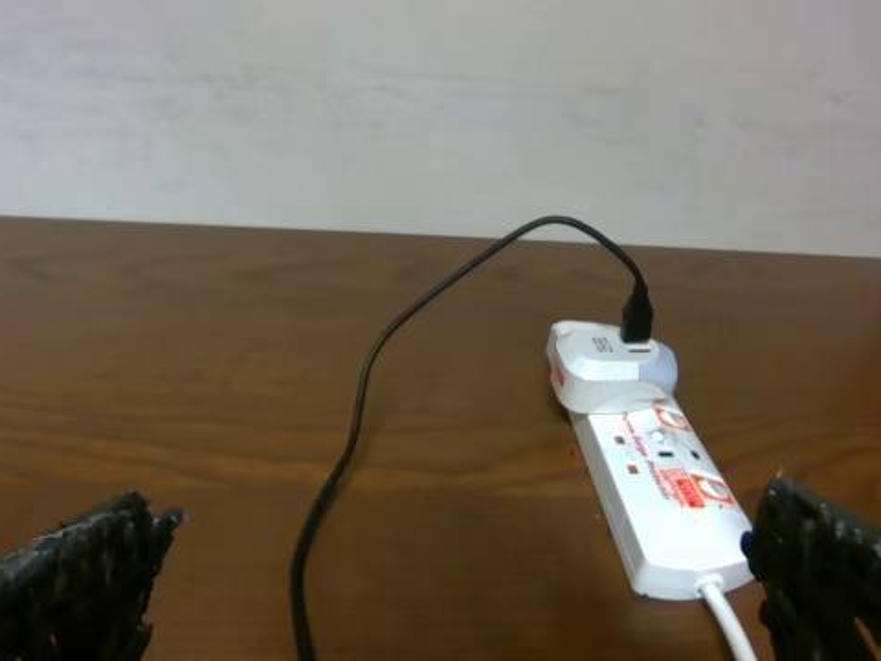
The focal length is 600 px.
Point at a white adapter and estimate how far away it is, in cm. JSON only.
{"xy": [678, 522], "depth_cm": 27.6}
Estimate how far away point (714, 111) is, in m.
0.561
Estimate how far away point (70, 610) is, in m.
0.073
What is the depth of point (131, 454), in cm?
32.6
